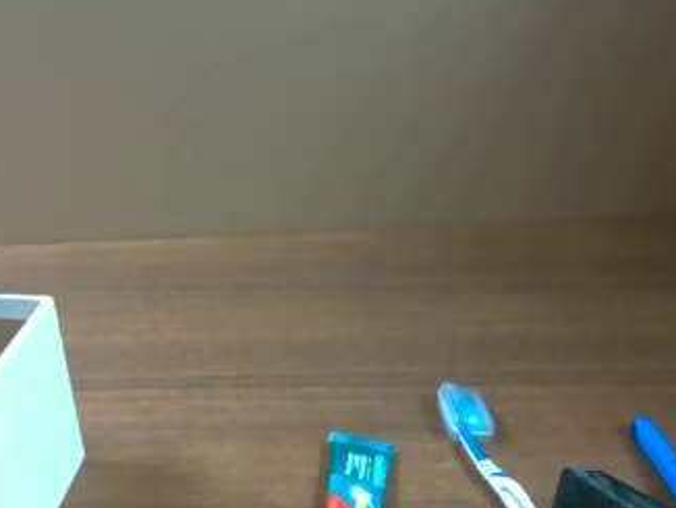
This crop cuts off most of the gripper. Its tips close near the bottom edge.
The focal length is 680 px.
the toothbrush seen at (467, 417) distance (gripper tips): 31 cm
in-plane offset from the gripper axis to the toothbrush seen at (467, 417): right by 12 cm, down by 17 cm
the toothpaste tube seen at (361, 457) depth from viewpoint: 35 cm
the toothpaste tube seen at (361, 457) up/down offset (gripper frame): down by 17 cm
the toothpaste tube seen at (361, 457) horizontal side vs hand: right
